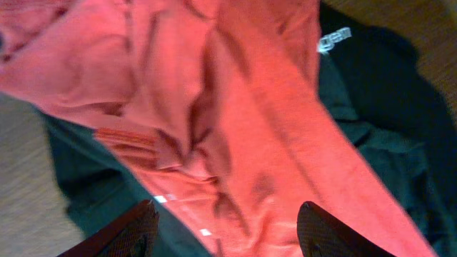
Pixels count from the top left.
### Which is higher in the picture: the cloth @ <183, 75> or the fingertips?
The cloth @ <183, 75>

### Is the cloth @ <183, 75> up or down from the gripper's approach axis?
up

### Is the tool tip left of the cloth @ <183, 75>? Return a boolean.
False

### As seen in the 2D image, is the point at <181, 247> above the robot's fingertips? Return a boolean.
False

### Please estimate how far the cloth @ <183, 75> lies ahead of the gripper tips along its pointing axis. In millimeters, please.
61

